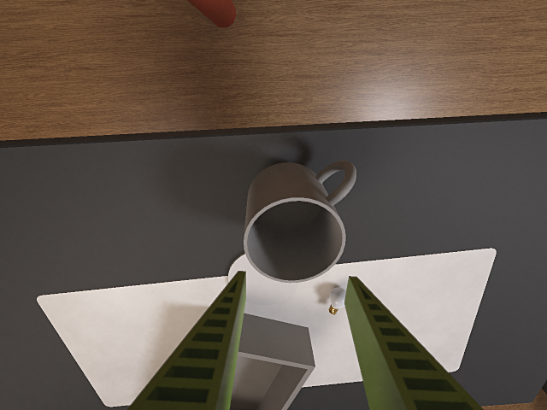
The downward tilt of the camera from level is 63°.
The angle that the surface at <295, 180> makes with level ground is 90°.
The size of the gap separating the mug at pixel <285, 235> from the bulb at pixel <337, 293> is 10.4 centimetres.
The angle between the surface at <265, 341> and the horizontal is 90°.
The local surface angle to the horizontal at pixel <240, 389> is 0°.
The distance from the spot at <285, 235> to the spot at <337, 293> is 11.5 centimetres.
